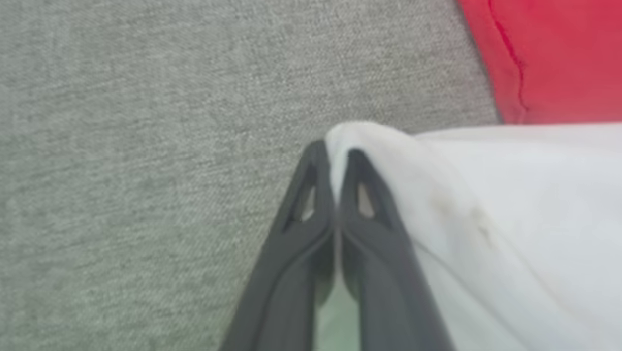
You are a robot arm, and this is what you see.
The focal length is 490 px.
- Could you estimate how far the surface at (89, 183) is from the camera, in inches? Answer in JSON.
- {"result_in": 4.8}
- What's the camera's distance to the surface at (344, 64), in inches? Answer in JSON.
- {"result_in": 5.0}
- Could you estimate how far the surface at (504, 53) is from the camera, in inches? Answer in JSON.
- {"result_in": 5.0}
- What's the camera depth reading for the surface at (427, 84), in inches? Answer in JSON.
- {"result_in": 5.0}
